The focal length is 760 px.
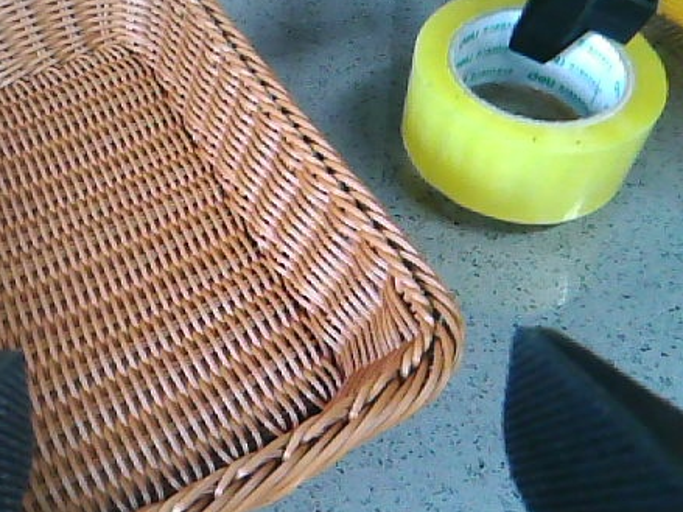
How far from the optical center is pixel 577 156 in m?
0.328

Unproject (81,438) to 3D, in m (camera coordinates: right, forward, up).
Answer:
(-0.102, 0.302, -0.071)

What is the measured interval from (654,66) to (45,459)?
0.309 m

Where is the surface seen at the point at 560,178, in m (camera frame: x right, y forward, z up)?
(0.095, 0.338, 0.034)

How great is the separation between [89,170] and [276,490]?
0.721 feet

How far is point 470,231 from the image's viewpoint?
0.374 metres

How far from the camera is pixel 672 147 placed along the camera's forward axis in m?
0.400

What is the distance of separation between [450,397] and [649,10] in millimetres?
174

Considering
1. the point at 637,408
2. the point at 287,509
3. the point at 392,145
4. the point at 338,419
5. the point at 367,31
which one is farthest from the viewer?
the point at 367,31

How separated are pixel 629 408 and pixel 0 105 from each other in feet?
1.368

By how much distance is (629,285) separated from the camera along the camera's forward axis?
35.4 centimetres

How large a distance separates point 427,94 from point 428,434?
150 millimetres

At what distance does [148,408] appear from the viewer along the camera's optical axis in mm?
309

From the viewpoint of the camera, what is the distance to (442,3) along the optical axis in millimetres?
484

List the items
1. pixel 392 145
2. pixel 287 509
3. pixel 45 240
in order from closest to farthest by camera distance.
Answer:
pixel 287 509, pixel 45 240, pixel 392 145

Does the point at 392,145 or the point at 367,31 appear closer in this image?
the point at 392,145

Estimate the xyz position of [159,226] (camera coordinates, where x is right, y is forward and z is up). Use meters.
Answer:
(-0.089, 0.368, 0.014)

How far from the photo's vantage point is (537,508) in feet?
0.332

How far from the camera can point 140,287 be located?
1.132 ft

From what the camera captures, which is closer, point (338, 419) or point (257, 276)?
point (338, 419)

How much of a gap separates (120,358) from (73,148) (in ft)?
0.450

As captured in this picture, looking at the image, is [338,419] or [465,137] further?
[465,137]

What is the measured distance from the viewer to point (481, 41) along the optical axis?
38.5 cm
